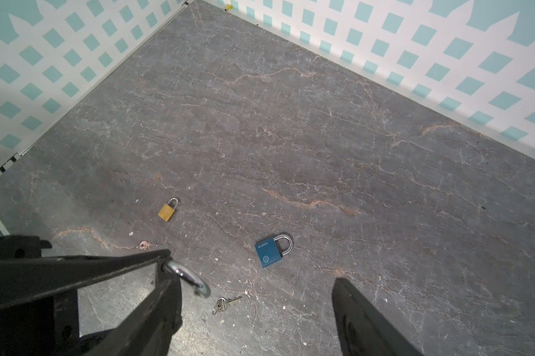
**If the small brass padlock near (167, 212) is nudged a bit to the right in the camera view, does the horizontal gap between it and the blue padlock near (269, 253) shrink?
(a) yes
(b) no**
a

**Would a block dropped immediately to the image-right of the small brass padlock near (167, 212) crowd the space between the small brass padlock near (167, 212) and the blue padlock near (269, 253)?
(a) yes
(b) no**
a

